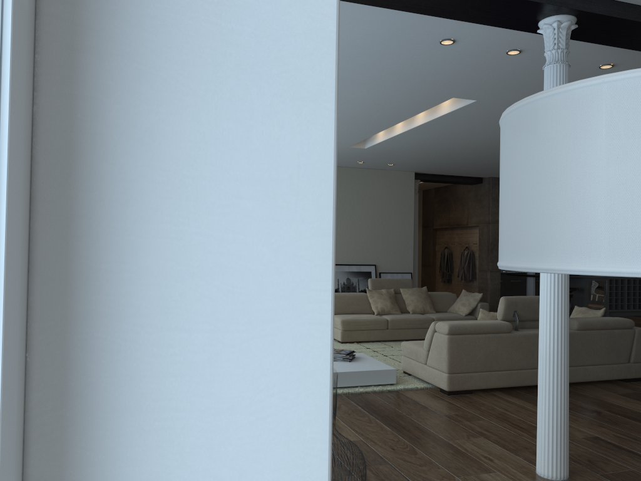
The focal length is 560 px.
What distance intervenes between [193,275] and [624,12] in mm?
3852

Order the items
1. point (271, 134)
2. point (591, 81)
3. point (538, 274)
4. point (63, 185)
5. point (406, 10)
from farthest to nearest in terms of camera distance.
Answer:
point (538, 274) → point (406, 10) → point (591, 81) → point (271, 134) → point (63, 185)

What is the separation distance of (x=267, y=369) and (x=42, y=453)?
24 cm

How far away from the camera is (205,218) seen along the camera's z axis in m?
0.61

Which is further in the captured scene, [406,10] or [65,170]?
[406,10]

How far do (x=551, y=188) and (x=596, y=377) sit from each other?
5682mm

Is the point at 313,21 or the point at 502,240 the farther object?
the point at 502,240

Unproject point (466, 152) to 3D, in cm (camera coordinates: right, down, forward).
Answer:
(233, -140, 885)

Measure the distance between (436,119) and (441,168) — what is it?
4.04 m

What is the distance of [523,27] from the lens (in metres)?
3.67

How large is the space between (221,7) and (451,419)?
179 inches

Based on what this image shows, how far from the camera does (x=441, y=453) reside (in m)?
3.87

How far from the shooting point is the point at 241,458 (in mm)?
621

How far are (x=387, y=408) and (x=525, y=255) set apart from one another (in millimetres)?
4063

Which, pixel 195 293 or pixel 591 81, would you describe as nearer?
pixel 195 293

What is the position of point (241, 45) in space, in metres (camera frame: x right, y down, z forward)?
(-0.09, -0.22, 0.63)

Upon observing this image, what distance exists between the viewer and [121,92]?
0.59 m

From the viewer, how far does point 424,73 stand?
4.98 m

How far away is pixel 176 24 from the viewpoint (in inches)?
23.8

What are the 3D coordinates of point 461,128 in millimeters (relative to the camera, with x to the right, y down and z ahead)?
(1812, -1442, 7125)

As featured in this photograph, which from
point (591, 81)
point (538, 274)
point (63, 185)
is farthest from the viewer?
point (538, 274)

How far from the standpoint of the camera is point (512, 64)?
15.4 ft

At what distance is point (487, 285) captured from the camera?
38.3 feet
